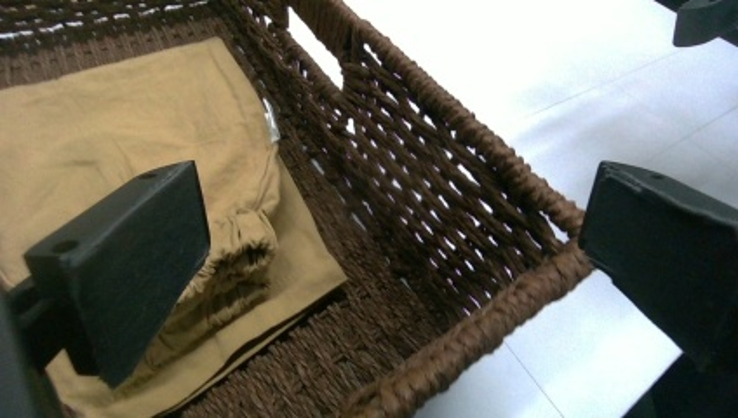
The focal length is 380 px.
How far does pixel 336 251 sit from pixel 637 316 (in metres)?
0.199

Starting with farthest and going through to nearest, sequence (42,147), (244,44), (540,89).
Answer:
(540,89)
(244,44)
(42,147)

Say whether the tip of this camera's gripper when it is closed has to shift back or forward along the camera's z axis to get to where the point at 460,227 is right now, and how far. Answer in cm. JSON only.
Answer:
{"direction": "forward", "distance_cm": 6.3}

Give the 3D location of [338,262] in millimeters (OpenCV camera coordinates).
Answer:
(-18, 32, 227)

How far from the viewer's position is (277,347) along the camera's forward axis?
0.195 metres

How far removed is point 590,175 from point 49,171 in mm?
380

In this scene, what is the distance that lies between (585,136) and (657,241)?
12.46 inches

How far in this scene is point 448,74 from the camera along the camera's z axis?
1.195 ft

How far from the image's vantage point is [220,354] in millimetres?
180

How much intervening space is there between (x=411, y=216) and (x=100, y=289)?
0.153m

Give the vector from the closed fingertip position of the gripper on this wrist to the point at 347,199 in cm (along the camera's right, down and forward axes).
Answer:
(-2.0, -0.2, 14.9)

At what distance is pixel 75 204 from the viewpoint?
0.198 m

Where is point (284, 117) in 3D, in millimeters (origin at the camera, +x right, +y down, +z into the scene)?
(-66, -71, 294)

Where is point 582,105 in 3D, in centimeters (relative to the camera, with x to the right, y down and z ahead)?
(20.8, -10.1, 36.6)

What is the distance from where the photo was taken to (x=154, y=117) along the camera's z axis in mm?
253

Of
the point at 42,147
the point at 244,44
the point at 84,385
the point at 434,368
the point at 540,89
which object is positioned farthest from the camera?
the point at 540,89

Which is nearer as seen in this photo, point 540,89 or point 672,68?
point 540,89

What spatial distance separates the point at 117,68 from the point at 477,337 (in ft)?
0.953

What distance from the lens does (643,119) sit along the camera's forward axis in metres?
0.369

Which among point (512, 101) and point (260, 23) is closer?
point (260, 23)

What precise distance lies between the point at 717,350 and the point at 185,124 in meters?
0.272

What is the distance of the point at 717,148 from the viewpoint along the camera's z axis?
0.359 metres

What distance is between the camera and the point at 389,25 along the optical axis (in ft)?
1.308

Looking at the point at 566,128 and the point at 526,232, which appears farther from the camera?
the point at 566,128

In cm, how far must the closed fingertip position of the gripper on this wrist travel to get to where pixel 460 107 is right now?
6.4

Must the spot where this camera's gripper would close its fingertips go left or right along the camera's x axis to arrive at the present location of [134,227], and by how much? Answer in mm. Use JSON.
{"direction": "left", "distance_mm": 44}

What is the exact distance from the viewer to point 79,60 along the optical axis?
0.968 ft
